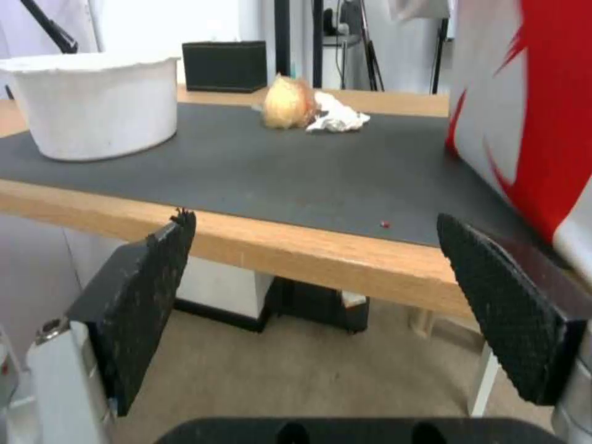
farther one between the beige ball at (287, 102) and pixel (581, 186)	The beige ball at (287, 102)
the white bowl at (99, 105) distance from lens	14.7 in
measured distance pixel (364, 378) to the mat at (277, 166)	34.8 in
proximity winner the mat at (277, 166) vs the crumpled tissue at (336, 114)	The mat
